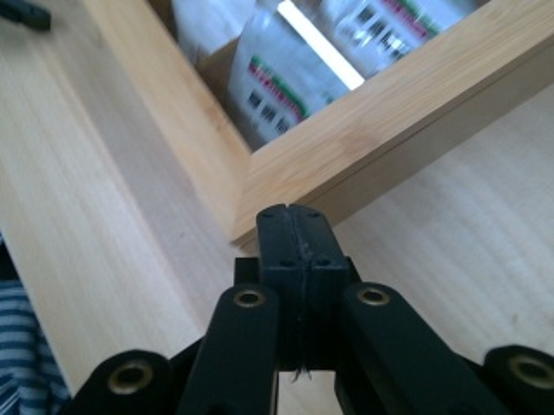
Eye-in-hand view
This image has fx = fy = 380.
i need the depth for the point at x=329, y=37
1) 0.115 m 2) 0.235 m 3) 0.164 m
3
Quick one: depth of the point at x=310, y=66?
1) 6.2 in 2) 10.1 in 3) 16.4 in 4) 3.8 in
1
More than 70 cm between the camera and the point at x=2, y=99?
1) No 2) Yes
1
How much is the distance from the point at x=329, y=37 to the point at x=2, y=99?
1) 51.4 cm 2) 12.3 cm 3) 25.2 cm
3
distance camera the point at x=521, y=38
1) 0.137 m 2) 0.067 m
1
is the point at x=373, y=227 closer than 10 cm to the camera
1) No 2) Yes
1
